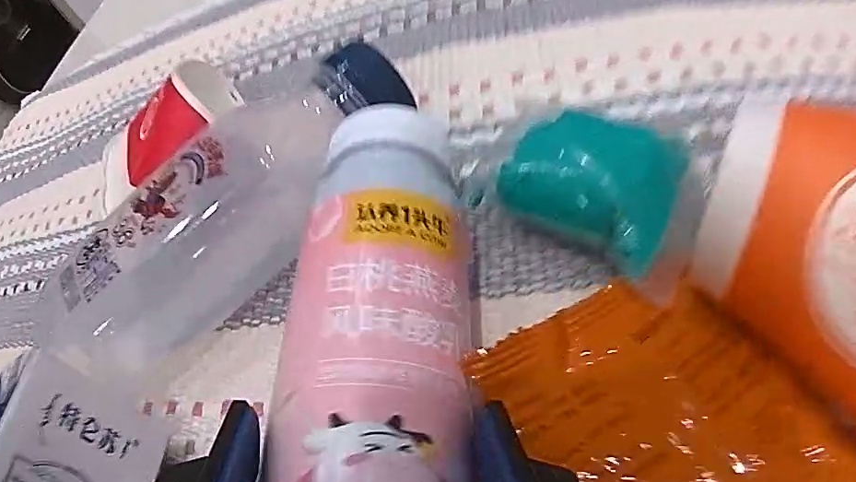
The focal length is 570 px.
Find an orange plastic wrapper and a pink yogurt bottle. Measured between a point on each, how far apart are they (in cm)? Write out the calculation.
Orange plastic wrapper: pixel (696, 449), depth ≈ 10.6 cm
Pink yogurt bottle: pixel (382, 384), depth ≈ 11.3 cm
Difference across the image ≈ 7.1 cm
Depth difference = 11.3 − 10.6 = 0.7 cm
Total distance = √(difference across the image² + depth difference²) = √(7.1² + 0.7²) = 7.1 cm
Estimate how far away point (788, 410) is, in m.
0.101
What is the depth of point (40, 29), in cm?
163.8
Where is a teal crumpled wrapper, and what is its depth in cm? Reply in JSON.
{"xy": [585, 191], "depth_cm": 14.3}
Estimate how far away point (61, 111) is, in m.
0.409
